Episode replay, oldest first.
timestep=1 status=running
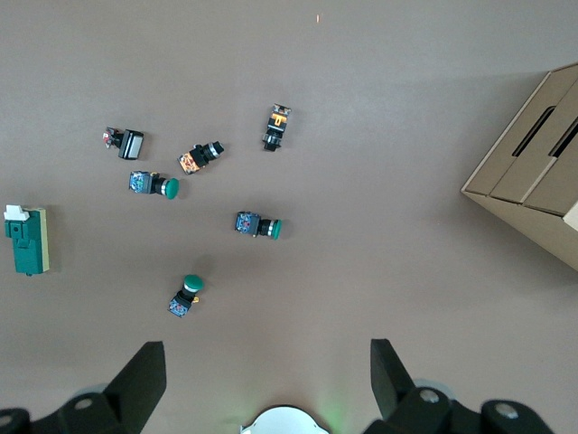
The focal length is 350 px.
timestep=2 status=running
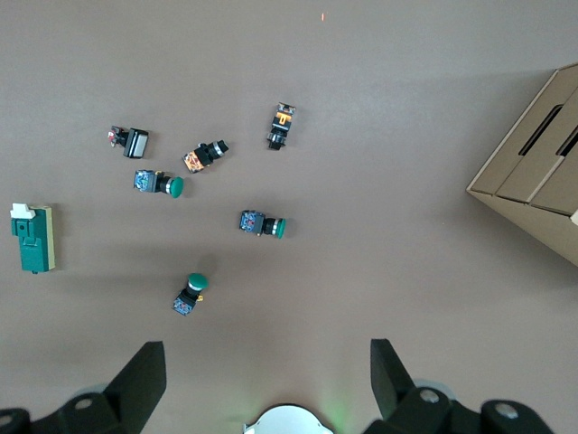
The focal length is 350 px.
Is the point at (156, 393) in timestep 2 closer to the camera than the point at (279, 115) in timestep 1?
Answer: Yes
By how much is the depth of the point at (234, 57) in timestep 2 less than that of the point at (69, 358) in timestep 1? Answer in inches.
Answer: 4.8in
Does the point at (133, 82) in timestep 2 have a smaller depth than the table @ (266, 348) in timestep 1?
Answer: Yes
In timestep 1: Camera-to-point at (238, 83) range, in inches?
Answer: 23.6in
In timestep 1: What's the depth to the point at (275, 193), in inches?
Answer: 25.0in
